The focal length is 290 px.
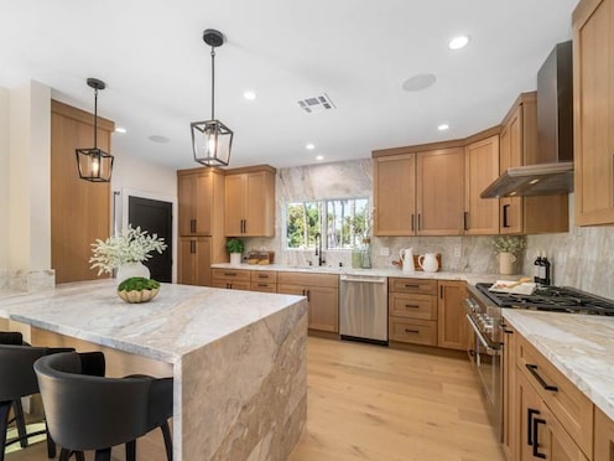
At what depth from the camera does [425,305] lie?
3.57 m

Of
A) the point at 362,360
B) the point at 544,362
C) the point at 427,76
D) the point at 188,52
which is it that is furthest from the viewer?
the point at 362,360

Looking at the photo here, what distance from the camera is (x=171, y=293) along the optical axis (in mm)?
2164

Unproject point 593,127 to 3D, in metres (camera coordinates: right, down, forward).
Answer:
(1.37, -0.49, 1.51)

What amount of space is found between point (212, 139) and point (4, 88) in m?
2.13

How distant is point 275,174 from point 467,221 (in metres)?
3.04

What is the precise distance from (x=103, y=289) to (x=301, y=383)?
1.80 meters

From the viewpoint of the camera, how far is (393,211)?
413 cm

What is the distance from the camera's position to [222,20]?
172cm

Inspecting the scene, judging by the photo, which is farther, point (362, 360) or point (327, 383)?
point (362, 360)

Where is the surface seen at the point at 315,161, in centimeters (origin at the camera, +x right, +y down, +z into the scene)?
(10, -110, 475)

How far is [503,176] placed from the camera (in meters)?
2.09

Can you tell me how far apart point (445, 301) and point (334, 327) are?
1.44 meters

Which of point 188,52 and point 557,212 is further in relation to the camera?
point 557,212

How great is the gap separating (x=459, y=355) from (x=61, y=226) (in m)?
4.45

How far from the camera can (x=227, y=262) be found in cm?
514

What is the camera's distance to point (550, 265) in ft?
9.23

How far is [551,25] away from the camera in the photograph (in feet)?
6.11

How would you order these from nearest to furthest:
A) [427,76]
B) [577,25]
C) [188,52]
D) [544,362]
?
[544,362] < [577,25] < [188,52] < [427,76]

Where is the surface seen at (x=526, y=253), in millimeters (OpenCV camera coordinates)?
(2513, 279, 3510)

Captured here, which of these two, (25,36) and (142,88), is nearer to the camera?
(25,36)

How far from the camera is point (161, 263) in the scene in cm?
458

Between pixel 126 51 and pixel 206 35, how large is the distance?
635 mm
